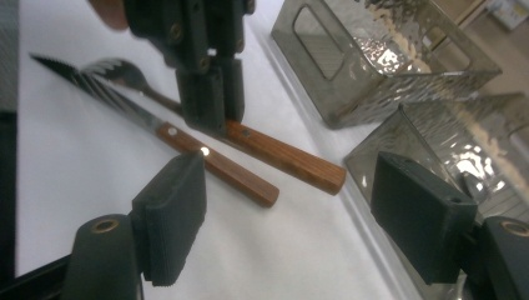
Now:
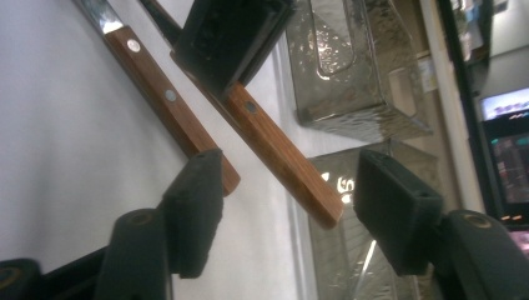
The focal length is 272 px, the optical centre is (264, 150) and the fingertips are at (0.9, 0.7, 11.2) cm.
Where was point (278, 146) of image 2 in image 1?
[272, 149]
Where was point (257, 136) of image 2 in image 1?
[255, 149]
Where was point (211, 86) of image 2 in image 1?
[213, 132]
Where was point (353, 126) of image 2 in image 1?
[386, 108]
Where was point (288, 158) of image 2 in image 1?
[283, 154]
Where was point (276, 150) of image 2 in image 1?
[270, 152]
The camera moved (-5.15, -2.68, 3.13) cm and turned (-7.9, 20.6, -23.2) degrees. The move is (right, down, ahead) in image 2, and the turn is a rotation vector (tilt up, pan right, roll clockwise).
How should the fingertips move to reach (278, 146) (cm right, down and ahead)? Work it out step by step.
In image 1: (272, 149)
Lens distortion: small
With the camera's turn undone = (272, 149) rotated by (7.9, -20.6, 23.2) degrees = (181, 94)
Shift in x = 181 - 278 = -97 px
Pixels from centre = 181 - 264 = -83 px
Depth = (focal length * move right - pixels from centre * move ahead) / shift = (272 * (-5.15) - (-83) * 3.13) / (-97) = (-1400.8 - (-259.79)) / (-97) = -1141.01 / (-97) = 11.8 cm
Right of the camera = (x - centre x) * depth / focal length = (278 - 264) * 11.8 / 272 = 0.6 cm
Down from the camera = (y - centre y) * depth / focal length = (146 - 150) * 11.8 / 272 = -0.2 cm
Offset = (right, down, depth) - fingertips = (0.6, -0.2, 11.8) - (0.9, 0.7, 11.2) = (-0.3, -0.9, 0.6) cm
Between the fingers? maybe
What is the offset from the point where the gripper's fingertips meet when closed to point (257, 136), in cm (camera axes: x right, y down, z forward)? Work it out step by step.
In image 1: (255, 149)
Lens distortion: small
With the camera's turn undone = (255, 149) rotated by (7.9, -20.6, 23.2) degrees = (163, 86)
Shift in x = 163 - 257 = -94 px
Pixels from centre = 163 - 264 = -101 px
Depth = (focal length * move right - pixels from centre * move ahead) / shift = (272 * (-5.15) - (-101) * 3.13) / (-94) = (-1400.8 - (-316.13)) / (-94) = -1084.67 / (-94) = 11.5 cm
Right of the camera = (x - centre x) * depth / focal length = (257 - 264) * 11.5 / 272 = -0.3 cm
Down from the camera = (y - centre y) * depth / focal length = (136 - 150) * 11.5 / 272 = -0.6 cm
Offset = (right, down, depth) - fingertips = (-0.3, -0.6, 11.5) - (0.9, 0.7, 11.2) = (-1.2, -1.3, 0.3) cm
Between the fingers? maybe
